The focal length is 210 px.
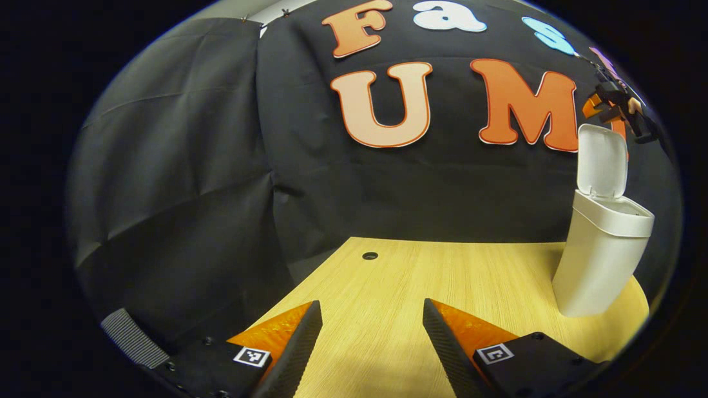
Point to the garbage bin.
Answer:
(597,263)

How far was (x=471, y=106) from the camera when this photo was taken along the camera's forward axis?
1.541 feet

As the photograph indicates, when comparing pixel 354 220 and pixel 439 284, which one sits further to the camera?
pixel 354 220

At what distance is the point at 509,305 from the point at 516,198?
0.369 meters

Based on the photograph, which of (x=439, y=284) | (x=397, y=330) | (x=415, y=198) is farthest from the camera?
(x=415, y=198)

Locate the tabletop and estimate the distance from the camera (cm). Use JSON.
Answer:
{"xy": [410, 281], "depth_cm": 47.8}

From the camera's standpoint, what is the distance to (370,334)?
1.041 ft

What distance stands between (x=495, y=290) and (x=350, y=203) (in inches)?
22.79

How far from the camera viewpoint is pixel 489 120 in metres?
0.458

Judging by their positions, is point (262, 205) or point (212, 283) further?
point (262, 205)

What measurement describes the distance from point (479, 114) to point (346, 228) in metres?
0.657

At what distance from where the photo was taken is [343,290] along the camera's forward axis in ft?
1.557

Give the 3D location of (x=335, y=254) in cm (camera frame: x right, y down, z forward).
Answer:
(-6.4, 21.5, 68.0)

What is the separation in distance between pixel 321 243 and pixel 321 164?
1.155ft

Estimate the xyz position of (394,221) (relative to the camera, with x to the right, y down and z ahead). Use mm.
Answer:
(142, 88, 711)

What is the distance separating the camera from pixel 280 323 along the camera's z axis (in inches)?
4.02

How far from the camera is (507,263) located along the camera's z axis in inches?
17.85

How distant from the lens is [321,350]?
28.4cm

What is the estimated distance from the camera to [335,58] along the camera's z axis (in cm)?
61.8
